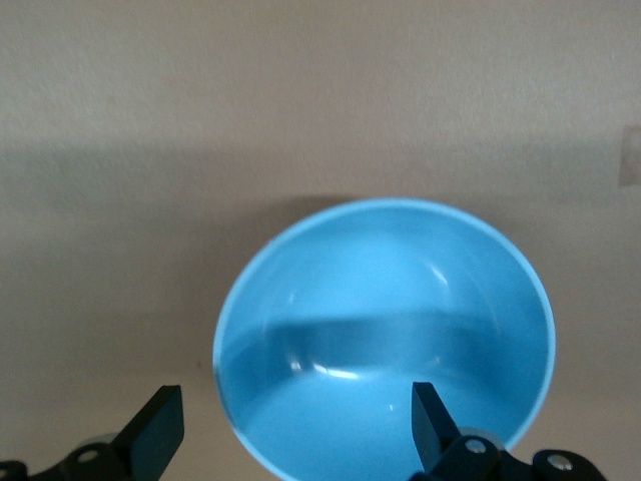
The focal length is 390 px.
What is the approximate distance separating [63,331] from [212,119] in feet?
0.45

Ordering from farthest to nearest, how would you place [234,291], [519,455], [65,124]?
[519,455], [65,124], [234,291]

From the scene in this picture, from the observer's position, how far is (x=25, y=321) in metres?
0.20

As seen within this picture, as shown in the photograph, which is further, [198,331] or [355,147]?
[198,331]

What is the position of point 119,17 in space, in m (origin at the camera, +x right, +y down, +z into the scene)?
(-0.090, -0.100, 0.170)

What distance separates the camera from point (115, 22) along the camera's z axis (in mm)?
170

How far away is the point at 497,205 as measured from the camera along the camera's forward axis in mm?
194

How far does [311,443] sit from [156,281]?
0.362 feet

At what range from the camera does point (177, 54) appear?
0.17m

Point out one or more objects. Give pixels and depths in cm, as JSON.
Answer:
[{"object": "bowl", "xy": [386, 321], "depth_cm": 19.9}]

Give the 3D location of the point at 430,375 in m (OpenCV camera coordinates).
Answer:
(0.055, 0.068, 0.200)

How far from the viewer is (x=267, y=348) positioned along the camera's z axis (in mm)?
192

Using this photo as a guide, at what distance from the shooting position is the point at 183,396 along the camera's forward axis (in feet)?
0.71

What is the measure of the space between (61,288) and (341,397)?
6.09 inches

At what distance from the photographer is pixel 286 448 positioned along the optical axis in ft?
0.56

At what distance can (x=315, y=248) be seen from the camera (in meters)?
0.19

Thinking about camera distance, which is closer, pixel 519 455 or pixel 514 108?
pixel 514 108

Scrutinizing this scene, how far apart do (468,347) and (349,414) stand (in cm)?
6.8
